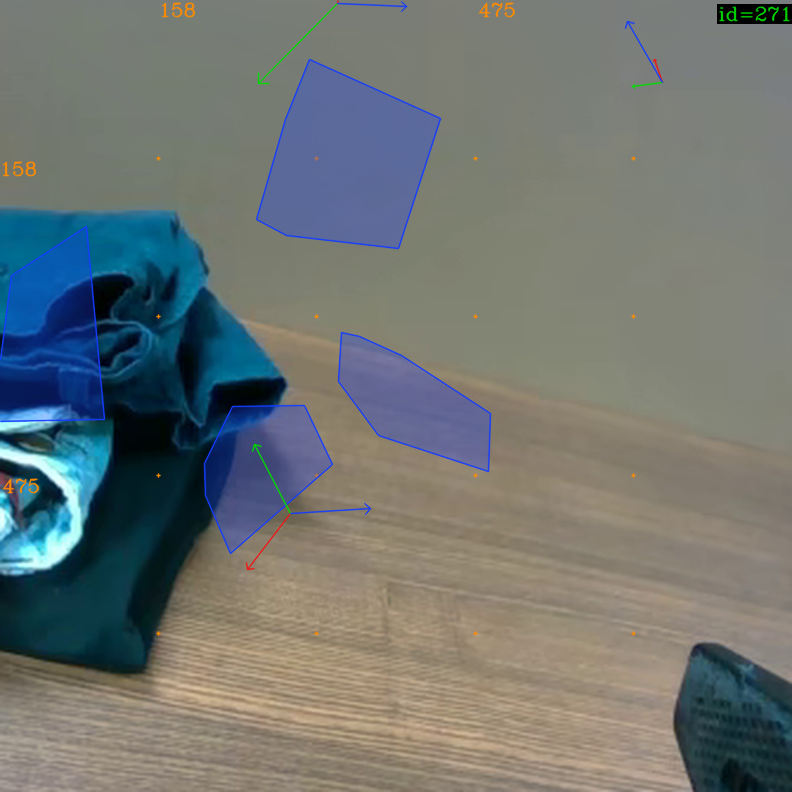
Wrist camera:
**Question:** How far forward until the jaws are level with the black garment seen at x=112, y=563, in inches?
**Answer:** 6.9 inches.

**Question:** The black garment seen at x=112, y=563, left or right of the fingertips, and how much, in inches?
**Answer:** 3.1 inches to the left.

